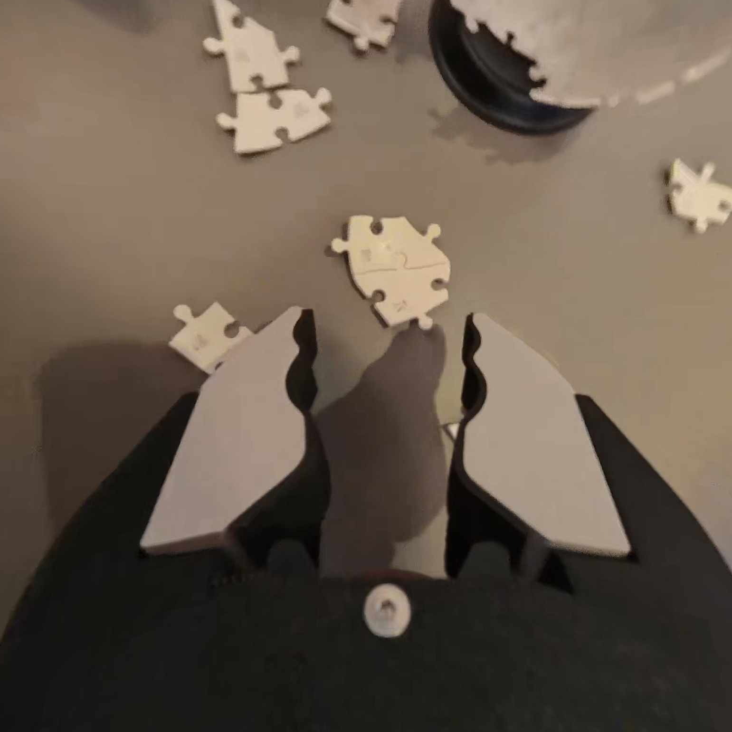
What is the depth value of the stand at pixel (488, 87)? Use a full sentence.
The distance from the camera to the stand at pixel (488, 87) is 15.9 centimeters.
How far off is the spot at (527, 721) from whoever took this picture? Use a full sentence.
From where the picture was taken, the spot at (527, 721) is about 4.2 centimeters away.
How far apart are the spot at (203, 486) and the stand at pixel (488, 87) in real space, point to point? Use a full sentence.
A straight line from the spot at (203, 486) to the stand at pixel (488, 87) would be 18.8 centimeters long.
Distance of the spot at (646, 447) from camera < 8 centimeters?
nope
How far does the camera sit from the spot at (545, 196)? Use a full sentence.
Along the camera's viewing axis, the spot at (545, 196) is 16.6 centimeters out.
